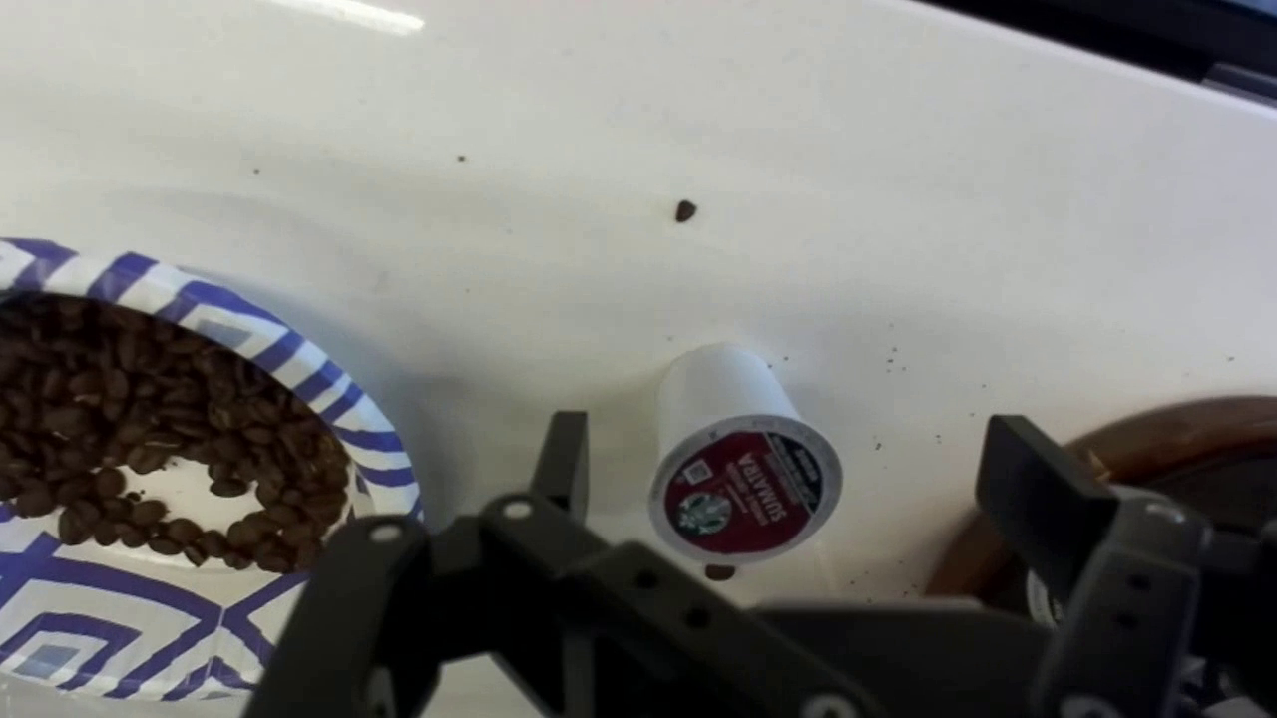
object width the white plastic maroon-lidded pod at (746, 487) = 4.5 centimeters
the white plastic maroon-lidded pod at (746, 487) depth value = 18.3 centimeters
